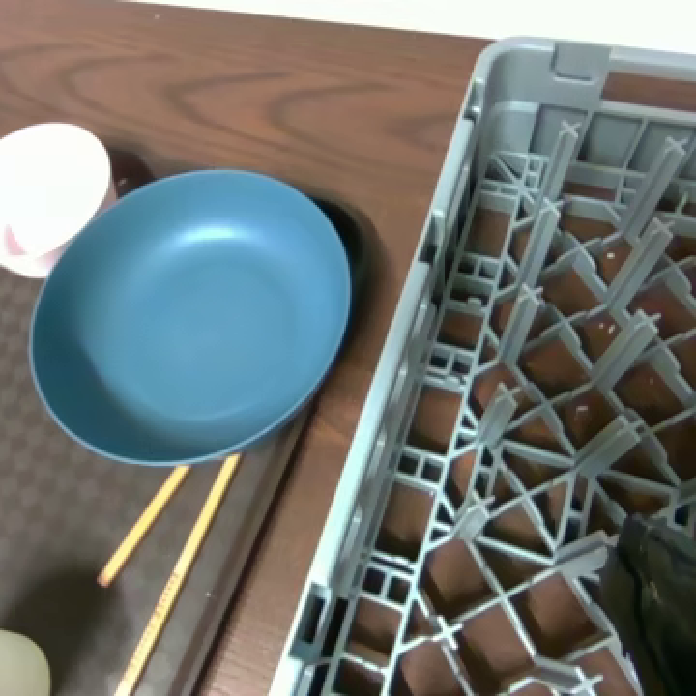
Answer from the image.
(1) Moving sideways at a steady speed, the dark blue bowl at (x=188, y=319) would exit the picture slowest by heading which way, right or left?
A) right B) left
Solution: A) right
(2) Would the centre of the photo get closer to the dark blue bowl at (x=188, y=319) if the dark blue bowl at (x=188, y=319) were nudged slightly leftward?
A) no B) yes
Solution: A) no
